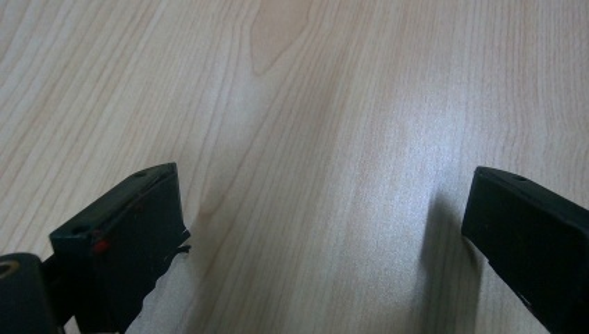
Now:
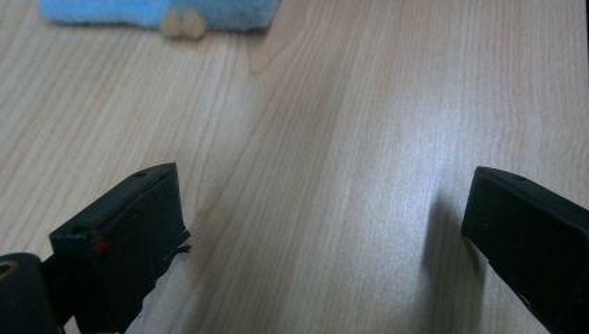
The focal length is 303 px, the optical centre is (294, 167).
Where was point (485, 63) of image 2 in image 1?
[490, 64]
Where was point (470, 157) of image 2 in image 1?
[474, 160]
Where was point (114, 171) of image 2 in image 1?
[117, 174]
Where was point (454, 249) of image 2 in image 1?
[458, 253]
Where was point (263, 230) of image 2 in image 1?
[267, 233]
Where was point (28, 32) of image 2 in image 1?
[28, 31]
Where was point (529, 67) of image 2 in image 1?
[534, 68]
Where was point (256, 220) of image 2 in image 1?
[260, 223]
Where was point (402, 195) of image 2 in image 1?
[405, 198]
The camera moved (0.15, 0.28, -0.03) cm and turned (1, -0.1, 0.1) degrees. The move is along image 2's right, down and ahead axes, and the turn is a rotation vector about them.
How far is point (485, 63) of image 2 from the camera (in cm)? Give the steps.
Match in image 1: (490, 64)
Lens distortion: small
With the camera's turn undone = (490, 64) rotated by (-1, 0.1, -0.1) degrees = (489, 69)
Parallax in y = 69 − 63 = 6 px, too small to triangulate
Depth ≈ 12.1 cm
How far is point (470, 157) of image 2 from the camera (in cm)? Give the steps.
Match in image 1: (474, 160)
Lens distortion: small
With the camera's turn undone = (474, 160) rotated by (-1, 0.1, -0.1) degrees = (475, 165)
Parallax in y = 165 − 157 = 8 px, too small to triangulate
Depth ≈ 10.7 cm
